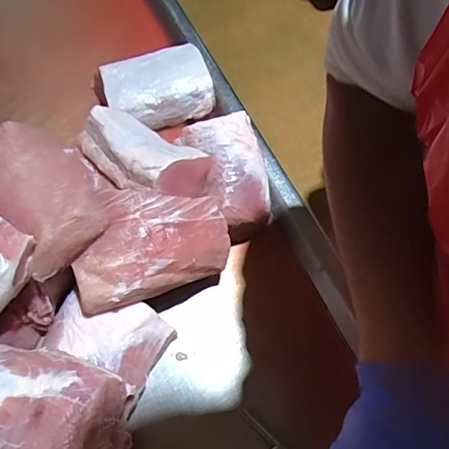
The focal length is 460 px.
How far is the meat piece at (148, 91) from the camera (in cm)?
68.1
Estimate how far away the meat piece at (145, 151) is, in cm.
60.1
